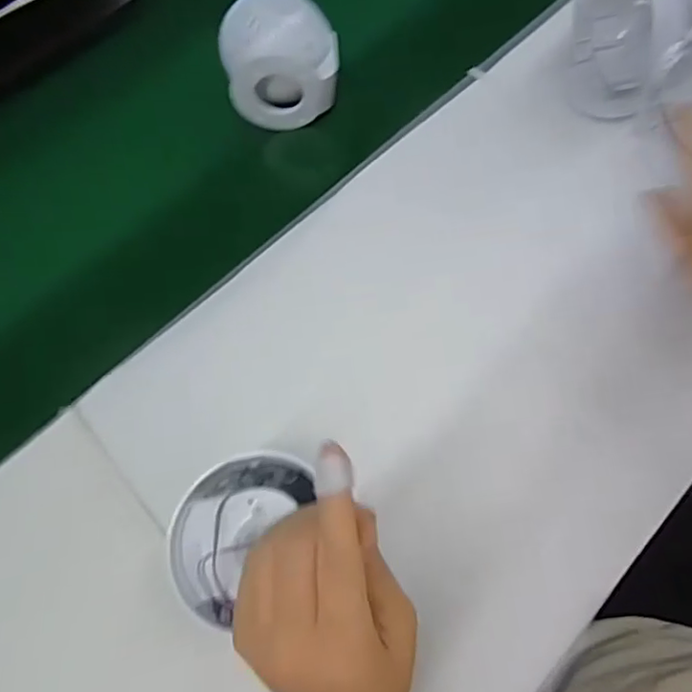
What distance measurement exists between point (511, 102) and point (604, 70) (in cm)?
9.7

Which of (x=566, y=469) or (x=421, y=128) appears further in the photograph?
(x=421, y=128)

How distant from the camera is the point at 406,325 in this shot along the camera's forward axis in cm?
50.0

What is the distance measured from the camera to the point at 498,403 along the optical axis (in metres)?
0.473

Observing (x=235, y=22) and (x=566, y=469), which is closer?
(x=566, y=469)

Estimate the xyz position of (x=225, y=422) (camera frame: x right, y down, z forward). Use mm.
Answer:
(-86, 55, 470)

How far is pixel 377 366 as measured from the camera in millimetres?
493

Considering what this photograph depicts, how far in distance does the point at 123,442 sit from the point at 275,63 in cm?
35.0

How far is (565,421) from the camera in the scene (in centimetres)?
45.5

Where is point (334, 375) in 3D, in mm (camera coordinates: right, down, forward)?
(-5, 22, 488)

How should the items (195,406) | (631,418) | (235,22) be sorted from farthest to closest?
(235,22) → (195,406) → (631,418)

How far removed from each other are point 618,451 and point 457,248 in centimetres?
21.2

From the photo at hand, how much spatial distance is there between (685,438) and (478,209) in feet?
0.831

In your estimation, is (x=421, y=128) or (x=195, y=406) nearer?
(x=195, y=406)

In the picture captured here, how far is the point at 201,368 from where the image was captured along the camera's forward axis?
488 millimetres

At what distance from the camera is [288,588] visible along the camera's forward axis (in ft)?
0.851

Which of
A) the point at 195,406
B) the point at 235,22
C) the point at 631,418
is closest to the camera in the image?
the point at 631,418

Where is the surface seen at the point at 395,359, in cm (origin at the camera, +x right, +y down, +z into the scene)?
(4.6, 1.0, 49.5)

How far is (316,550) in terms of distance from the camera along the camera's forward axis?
0.253 metres

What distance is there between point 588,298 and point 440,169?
0.587ft

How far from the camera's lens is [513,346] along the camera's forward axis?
0.478 m

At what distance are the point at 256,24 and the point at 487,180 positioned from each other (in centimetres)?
25.6

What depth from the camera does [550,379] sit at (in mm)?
464
